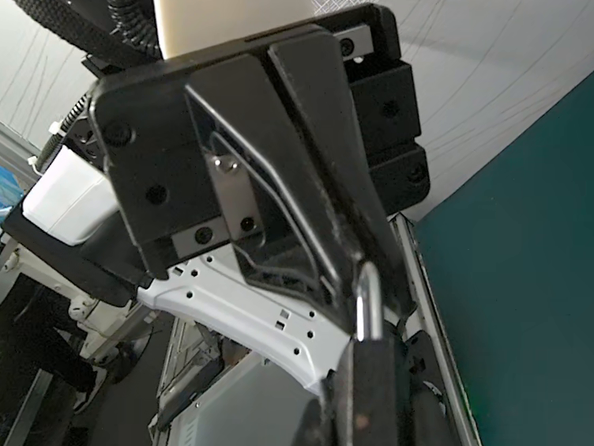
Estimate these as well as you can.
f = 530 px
Q: Estimate the true distance between the spot at pixel column 346, row 130 and the spot at pixel column 236, row 107.
A: 3.0 cm
Q: From the camera's point of view, is the spot at pixel column 458, row 423 more than 130 cm away?
A: no
Q: Let me know the depth of the spot at pixel column 247, row 69.
A: 14.7 cm
Q: Which of the spot at pixel column 560, row 343 and the spot at pixel column 346, row 130 is at the front, depth-wise?
A: the spot at pixel column 346, row 130
Q: Compute the norm of the vector from the spot at pixel column 519, row 360 to the spot at pixel column 458, row 423.
A: 8.7 cm
Q: Which is closer to the camera if you compare the spot at pixel column 236, row 107 and the spot at pixel column 519, row 360?
A: the spot at pixel column 236, row 107
Q: i need the depth for the spot at pixel column 248, row 153
A: 13.4 cm
